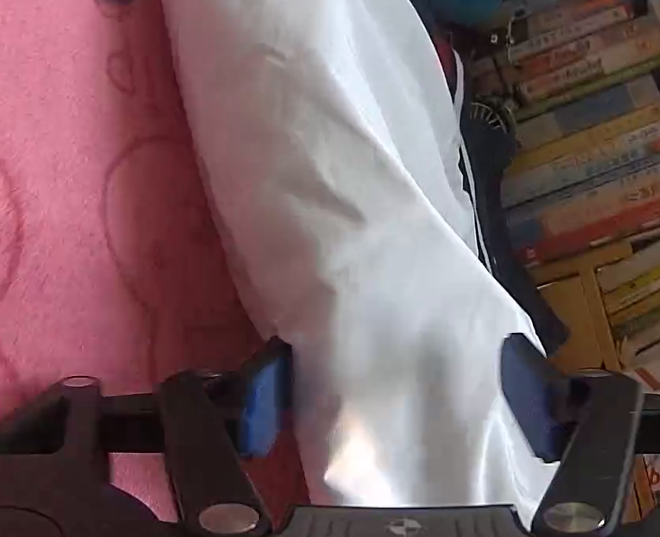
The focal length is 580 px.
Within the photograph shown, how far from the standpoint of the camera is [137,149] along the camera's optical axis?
0.16 meters

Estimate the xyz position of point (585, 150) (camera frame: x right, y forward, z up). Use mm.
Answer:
(227, 486, 104)

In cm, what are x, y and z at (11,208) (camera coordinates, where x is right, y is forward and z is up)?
(-7.1, 11.6, 1.1)

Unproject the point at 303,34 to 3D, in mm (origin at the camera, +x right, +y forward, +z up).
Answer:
(-8, 148, 62)

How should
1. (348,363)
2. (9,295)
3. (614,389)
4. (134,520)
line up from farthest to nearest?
(348,363), (9,295), (614,389), (134,520)

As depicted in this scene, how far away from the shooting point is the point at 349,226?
141 millimetres

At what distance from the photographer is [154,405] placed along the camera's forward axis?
93mm

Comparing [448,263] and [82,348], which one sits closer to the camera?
[82,348]

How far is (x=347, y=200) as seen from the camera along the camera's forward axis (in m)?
0.14

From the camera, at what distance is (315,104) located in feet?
0.47

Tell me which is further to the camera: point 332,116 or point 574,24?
point 574,24

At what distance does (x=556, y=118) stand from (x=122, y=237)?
0.46m

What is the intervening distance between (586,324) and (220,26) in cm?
40.2

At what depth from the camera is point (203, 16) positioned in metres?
0.15

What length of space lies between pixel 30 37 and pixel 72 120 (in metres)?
0.03

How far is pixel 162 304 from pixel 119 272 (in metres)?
0.02

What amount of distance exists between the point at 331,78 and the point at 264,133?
0.074 ft

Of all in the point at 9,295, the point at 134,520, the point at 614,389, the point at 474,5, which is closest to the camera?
the point at 134,520

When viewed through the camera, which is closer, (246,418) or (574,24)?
(246,418)

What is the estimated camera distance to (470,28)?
482 millimetres

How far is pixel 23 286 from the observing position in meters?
0.12

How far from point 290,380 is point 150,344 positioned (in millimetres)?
39

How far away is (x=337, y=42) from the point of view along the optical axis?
6.01 inches
